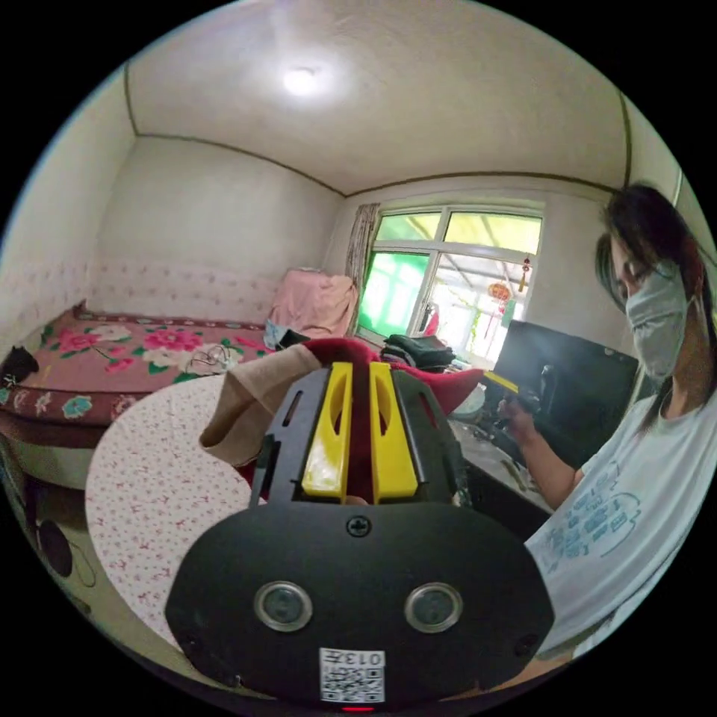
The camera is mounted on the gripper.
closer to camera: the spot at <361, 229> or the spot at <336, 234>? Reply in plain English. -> Looking at the spot at <361, 229> and the spot at <336, 234>, what sits nearer the lens is the spot at <361, 229>.
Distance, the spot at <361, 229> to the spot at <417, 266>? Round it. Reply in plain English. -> A string stretched from the spot at <361, 229> to the spot at <417, 266> would measure 3 feet.
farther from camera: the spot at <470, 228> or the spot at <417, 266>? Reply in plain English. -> Of the pair the spot at <470, 228> and the spot at <417, 266>, the one farther out is the spot at <417, 266>.
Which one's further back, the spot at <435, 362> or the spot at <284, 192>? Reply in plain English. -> Between the spot at <435, 362> and the spot at <284, 192>, the greater distance from the camera belongs to the spot at <284, 192>.
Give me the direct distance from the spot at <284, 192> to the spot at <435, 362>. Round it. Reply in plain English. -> The real-world distance between the spot at <284, 192> and the spot at <435, 362> is approximately 10 feet.
